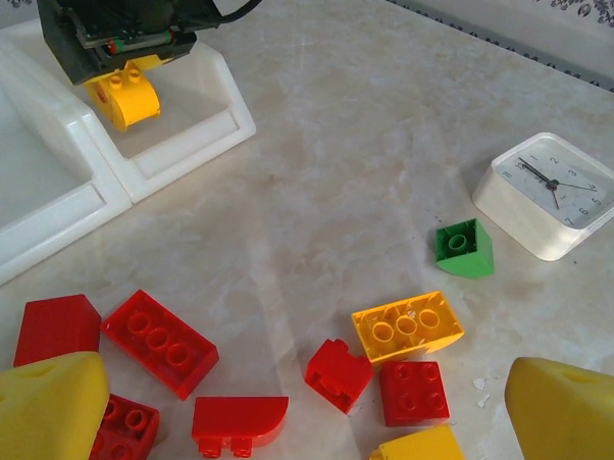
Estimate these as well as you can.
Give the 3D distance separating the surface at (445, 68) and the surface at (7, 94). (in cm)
Approximately 44.7 cm
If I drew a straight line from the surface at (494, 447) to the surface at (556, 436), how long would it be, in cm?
Approximately 18.1 cm
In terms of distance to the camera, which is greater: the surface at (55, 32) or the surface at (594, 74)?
The surface at (594, 74)
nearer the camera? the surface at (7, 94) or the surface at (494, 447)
The surface at (494, 447)
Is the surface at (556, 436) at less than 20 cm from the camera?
Yes
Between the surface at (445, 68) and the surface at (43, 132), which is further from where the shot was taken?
The surface at (445, 68)
